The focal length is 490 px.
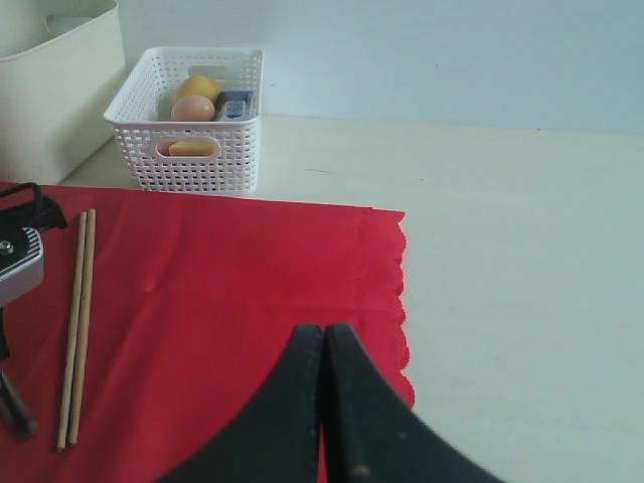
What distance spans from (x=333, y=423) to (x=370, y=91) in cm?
60.8

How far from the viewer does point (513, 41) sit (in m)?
0.60

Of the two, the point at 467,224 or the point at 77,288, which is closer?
the point at 77,288

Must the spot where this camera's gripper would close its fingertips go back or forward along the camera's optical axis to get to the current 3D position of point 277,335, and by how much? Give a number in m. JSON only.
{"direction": "forward", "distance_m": 0.254}

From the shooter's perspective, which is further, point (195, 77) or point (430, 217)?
point (195, 77)

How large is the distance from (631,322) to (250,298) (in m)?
0.31

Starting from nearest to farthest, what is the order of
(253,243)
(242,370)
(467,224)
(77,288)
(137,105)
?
(242,370)
(77,288)
(253,243)
(467,224)
(137,105)

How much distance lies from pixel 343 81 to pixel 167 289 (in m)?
0.38

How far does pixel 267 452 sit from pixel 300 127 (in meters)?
0.61

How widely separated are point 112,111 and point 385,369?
0.35 metres

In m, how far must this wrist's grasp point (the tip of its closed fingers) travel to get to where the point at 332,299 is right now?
0.28

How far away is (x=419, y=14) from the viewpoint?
59.1cm

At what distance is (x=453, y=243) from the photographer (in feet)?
1.56

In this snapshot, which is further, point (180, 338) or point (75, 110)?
point (75, 110)

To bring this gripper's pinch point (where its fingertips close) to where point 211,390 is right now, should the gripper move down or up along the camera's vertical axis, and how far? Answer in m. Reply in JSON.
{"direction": "down", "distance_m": 0.080}

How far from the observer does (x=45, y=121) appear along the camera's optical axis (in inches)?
18.88

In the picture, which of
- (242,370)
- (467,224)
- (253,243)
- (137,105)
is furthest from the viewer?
(137,105)

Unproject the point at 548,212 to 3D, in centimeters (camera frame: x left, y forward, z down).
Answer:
(-23.7, 51.6, -1.0)

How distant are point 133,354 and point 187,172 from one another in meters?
0.21

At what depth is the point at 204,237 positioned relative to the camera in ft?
1.50

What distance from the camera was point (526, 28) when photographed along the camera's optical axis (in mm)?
588

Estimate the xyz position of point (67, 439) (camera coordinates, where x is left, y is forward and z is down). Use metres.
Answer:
(0.155, 0.309, 0.134)

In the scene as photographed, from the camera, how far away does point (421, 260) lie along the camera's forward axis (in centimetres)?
45.4

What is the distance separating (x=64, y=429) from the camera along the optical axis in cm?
31.4

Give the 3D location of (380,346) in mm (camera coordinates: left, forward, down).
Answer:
(-45, 369, 92)

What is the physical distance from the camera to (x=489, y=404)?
0.34 meters

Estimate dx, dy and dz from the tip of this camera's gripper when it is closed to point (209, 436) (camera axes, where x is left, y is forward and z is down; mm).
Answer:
(70, 193, 100)
